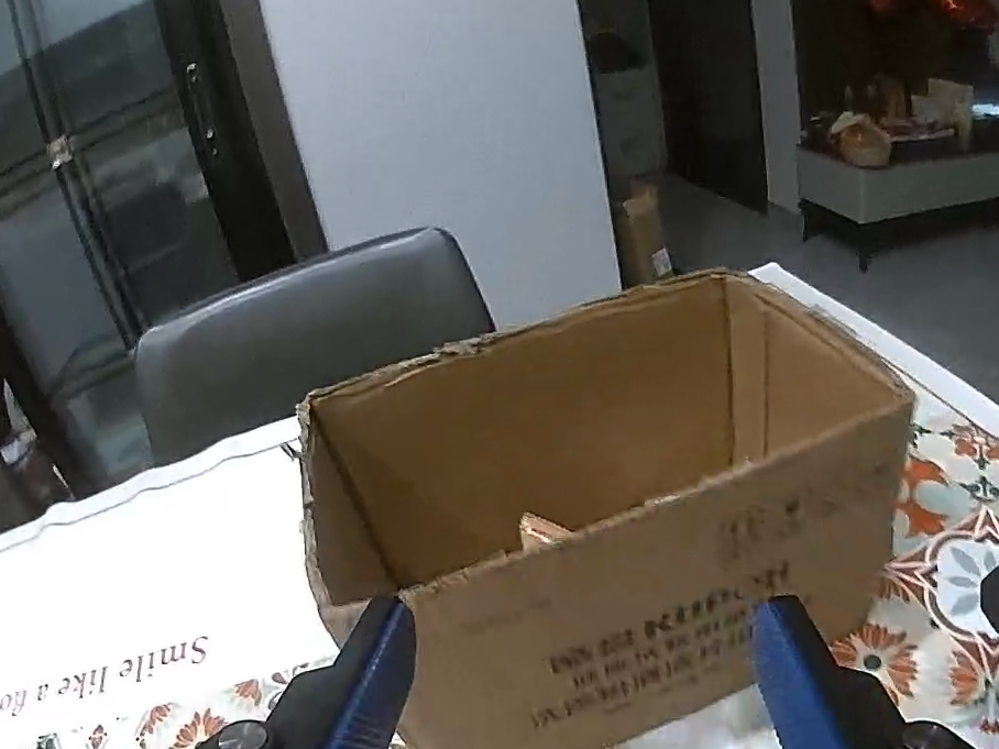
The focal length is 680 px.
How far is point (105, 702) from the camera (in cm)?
35.2
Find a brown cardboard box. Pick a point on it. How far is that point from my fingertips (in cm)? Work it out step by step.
Where the fingertips would meet: pixel (582, 611), depth ≈ 13.1 cm
Brown cardboard box: pixel (716, 444), depth ≈ 41.3 cm
Ahead = object depth - fingertip depth = 41.3 - 13.1 = 28.2 cm
Right of the fingertips ≈ 8.2 cm
Down from the fingertips ≈ -2.9 cm
Straight-line distance = √(ahead² + right² + down²) = √(28.2² + 8.2² + (-2.9)²) = 29.5 cm
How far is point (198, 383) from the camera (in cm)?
59.9
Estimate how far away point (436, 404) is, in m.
0.331
